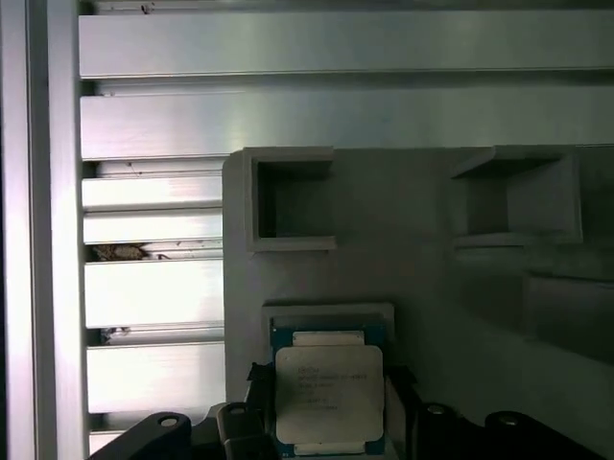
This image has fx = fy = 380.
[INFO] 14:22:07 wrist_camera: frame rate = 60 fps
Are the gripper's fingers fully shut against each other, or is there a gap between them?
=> There is a gap between the gripper's fingers, so they are not fully shut.
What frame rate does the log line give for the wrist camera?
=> The log line gives a frame rate of 60 fps.
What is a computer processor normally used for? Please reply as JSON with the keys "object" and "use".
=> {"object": "computer processor", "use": "running instructions and doing calculations in a computer"}
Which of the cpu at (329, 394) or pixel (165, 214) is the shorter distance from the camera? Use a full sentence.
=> Between the cpu at (329, 394) and pixel (165, 214), the one that comes first in depth is the cpu at (329, 394).
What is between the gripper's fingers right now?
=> A computer processor with a silver metal lid and a blue-green edge is between the fingers.
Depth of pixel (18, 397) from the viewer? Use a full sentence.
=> From where the picture was taken, pixel (18, 397) is about 17.5 centimetres away.
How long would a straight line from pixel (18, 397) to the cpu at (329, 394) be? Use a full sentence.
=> Measured point to point, pixel (18, 397) and the cpu at (329, 394) are 14.7 centimetres apart.
